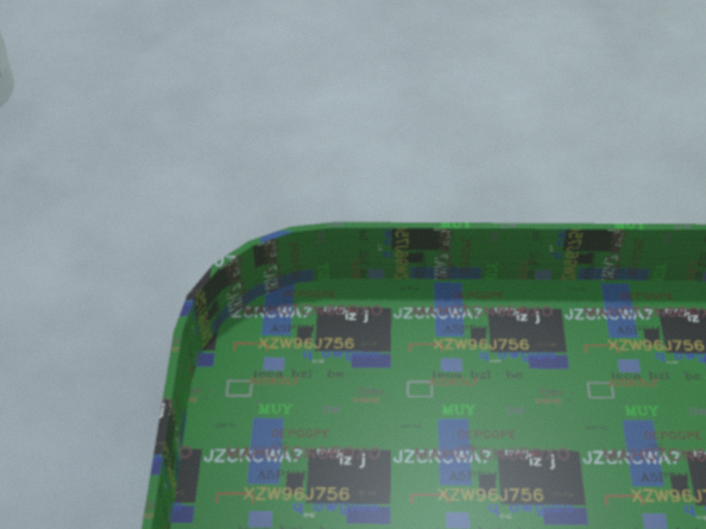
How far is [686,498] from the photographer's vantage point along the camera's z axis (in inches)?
16.49

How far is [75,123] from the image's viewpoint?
56.8 cm

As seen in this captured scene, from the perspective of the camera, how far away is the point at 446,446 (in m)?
0.436

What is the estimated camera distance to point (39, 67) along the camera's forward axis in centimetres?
59.7

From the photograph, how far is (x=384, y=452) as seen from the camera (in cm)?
43.5

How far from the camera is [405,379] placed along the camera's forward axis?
0.457 metres

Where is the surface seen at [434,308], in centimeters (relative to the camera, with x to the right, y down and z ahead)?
(3.3, 1.8, 48.1)

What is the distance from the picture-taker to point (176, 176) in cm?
54.1

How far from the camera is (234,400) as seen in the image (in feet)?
1.483

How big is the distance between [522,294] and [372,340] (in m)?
0.065

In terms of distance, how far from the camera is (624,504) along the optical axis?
418 millimetres

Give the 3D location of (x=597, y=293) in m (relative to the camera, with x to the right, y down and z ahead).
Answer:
(0.099, 0.012, 0.485)

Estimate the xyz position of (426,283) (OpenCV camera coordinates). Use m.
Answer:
(0.030, 0.008, 0.490)
